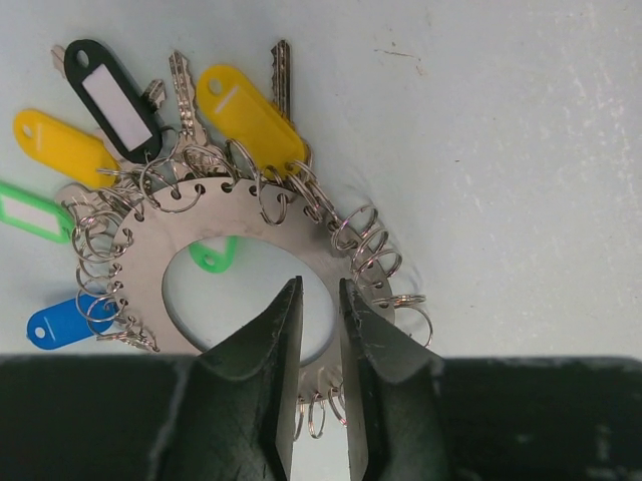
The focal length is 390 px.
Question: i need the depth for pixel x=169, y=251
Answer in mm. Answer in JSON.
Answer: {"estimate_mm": 182}

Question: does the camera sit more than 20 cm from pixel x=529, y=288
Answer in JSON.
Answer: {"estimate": false}

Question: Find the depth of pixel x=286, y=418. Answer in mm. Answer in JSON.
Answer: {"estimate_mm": 95}

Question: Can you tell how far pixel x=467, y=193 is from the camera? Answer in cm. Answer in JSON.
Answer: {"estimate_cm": 14.9}

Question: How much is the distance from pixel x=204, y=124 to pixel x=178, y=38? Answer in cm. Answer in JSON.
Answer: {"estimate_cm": 3.1}

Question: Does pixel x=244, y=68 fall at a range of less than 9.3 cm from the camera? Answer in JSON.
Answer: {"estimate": false}

